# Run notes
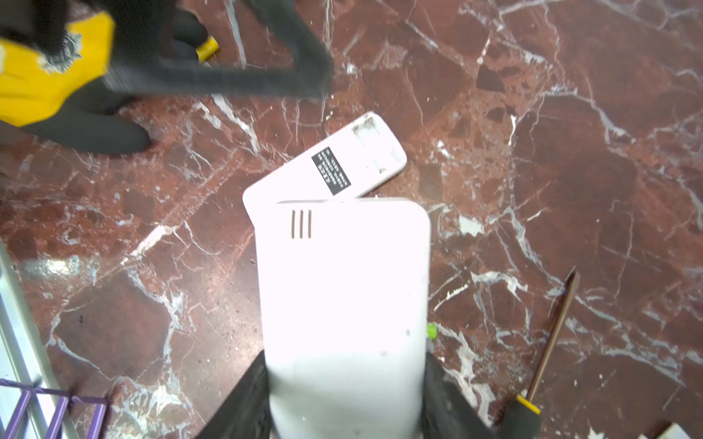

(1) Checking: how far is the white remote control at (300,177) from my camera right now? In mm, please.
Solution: Estimated at 200 millimeters.
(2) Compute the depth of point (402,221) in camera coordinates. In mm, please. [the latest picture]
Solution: About 72 millimeters.
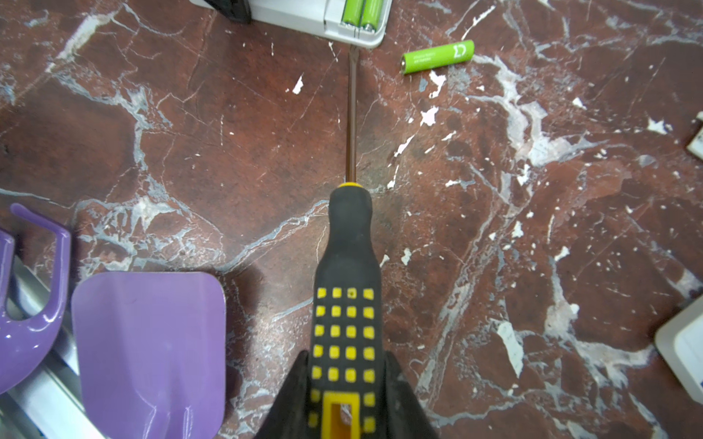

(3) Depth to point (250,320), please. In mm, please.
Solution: Estimated at 139 millimeters.
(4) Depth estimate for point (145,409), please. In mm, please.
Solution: It's about 129 millimeters away.
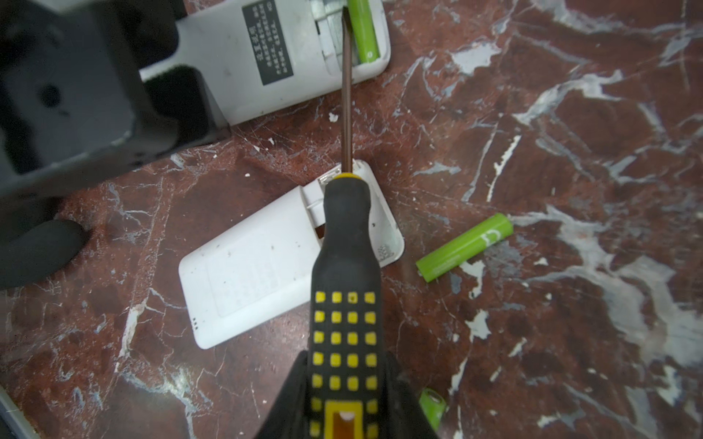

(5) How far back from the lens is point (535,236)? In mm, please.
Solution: Maybe 111 millimeters.
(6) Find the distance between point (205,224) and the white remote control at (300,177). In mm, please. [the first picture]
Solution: roughly 93 millimeters
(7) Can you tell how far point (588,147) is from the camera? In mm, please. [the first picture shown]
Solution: The camera is 210 millimeters from point (588,147).
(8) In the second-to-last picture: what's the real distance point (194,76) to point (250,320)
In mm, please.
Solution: 144 millimeters
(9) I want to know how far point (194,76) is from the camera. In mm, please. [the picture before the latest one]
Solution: Looks like 155 millimeters.
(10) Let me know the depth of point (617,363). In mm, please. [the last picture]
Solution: Somewhere near 99 millimeters.
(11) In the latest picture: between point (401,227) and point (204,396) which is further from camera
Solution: point (204,396)
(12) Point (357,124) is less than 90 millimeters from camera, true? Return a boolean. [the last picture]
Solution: false
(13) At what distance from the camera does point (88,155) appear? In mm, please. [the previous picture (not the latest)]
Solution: I'd estimate 149 millimeters.
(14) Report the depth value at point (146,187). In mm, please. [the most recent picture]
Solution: It's about 187 millimeters away.
